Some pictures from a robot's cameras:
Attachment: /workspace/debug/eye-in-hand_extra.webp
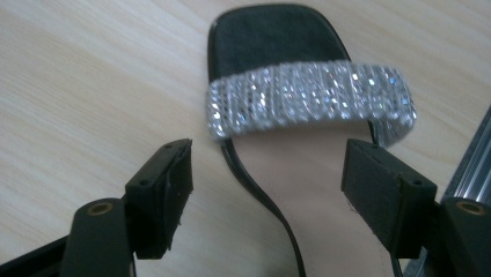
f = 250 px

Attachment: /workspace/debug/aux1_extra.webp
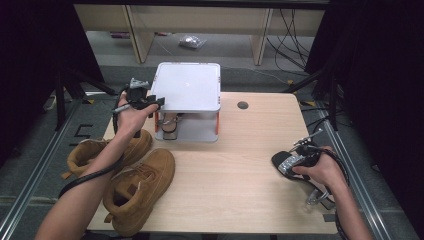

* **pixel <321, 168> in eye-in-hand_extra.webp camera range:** 6.3 in
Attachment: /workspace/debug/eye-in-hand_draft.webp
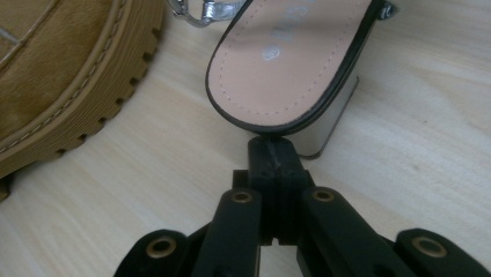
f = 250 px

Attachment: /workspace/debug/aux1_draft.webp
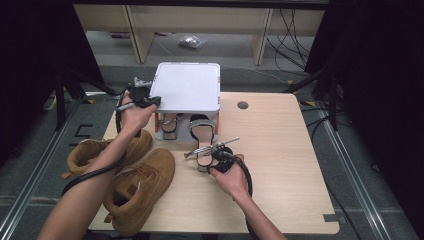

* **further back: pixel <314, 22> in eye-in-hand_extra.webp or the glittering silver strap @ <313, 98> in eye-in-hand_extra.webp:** pixel <314, 22> in eye-in-hand_extra.webp
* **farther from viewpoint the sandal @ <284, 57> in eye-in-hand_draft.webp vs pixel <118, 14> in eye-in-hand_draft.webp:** pixel <118, 14> in eye-in-hand_draft.webp
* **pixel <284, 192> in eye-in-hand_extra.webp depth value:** 6.3 in
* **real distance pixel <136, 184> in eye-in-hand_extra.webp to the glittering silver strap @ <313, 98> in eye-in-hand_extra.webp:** 3.3 in
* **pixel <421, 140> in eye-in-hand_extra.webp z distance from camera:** 6.3 in
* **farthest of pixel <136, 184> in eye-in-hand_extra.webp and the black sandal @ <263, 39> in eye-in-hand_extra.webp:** the black sandal @ <263, 39> in eye-in-hand_extra.webp
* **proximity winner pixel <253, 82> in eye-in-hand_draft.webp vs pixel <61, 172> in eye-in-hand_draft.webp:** pixel <253, 82> in eye-in-hand_draft.webp
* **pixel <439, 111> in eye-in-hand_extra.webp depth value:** 6.3 in
